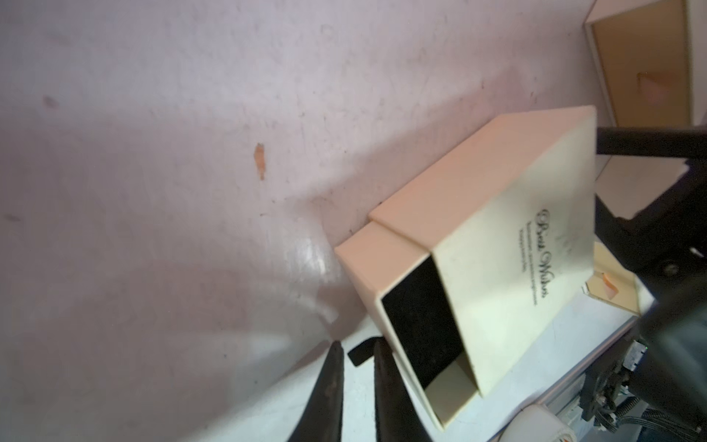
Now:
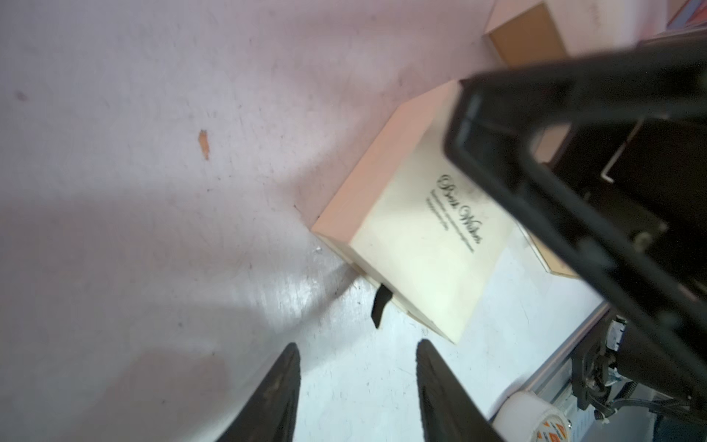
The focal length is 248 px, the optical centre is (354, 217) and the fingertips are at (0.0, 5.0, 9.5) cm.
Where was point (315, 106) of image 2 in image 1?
[385, 114]
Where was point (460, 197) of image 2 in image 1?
[547, 241]
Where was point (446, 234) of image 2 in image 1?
[522, 276]
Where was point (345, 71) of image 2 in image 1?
[424, 70]
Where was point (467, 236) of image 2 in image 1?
[537, 286]
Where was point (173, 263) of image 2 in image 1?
[220, 294]
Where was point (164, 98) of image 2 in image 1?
[218, 105]
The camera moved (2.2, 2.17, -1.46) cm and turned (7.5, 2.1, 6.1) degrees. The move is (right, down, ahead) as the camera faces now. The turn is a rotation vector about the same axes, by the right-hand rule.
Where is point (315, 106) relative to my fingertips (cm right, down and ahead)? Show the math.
Same point in image 1: (385, 114)
Lens distortion: small
Without the rotation = (385, 114) rotated by (-7.5, -2.1, -6.1) degrees = (366, 148)
Parallax in x = 366 - 315 = 51 px
Pixels from centre = 366 - 354 = 12 px
Depth = (focal length * move right - pixels from centre * move ahead) / parallax = (248 * 2.2 - 12 * (-1.46)) / 51 = (545.6 - (-17.52)) / 51 = 563.12 / 51 = 11.0 cm
Right of the camera ≈ -1.8 cm
Down from the camera ≈ -4.7 cm
From the fingertips = (right, down, depth) - fingertips = (-1.8, -4.7, 11.0) - (0.0, 5.0, 9.5) = (-1.8, -9.7, 1.5) cm
Between the fingers? no
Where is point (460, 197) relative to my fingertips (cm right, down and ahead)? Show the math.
Same point in image 1: (547, 241)
Lens distortion: small
Without the rotation = (547, 241) rotated by (-7.5, -2.1, -6.1) degrees = (539, 253)
Parallax in x = 539 - 460 = 79 px
Pixels from centre = 539 - 354 = 185 px
Depth = (focal length * move right - pixels from centre * move ahead) / parallax = (248 * 2.2 - 185 * (-1.46)) / 79 = (545.6 - (-270.1)) / 79 = 815.7 / 79 = 10.3 cm
Right of the camera = (x - centre x) * depth / focal length = (460 - 354) * 10.3 / 248 = 4.4 cm
Down from the camera = (y - centre y) * depth / focal length = (197 - 217) * 10.3 / 248 = -0.8 cm
From the fingertips = (right, down, depth) - fingertips = (4.4, -0.8, 10.3) - (0.0, 5.0, 9.5) = (4.4, -5.8, 0.8) cm
Between the fingers? no
